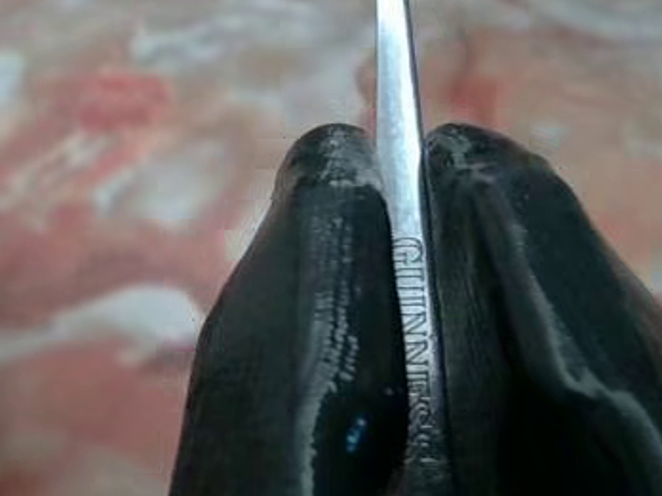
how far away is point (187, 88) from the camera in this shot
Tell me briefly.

Looking through the camera, point (187, 88) is about 0.277m away.

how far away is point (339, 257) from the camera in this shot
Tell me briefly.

Looking through the camera, point (339, 257) is about 0.066m away.

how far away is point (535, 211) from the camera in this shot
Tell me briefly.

Looking through the camera, point (535, 211) is about 0.070m away.

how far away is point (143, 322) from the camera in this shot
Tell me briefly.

Looking through the camera, point (143, 322) is about 0.188m away.

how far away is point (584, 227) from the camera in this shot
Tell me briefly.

Looking through the camera, point (584, 227) is about 0.071m away.

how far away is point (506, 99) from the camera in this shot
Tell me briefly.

Looking through the camera, point (506, 99) is about 0.271m away.

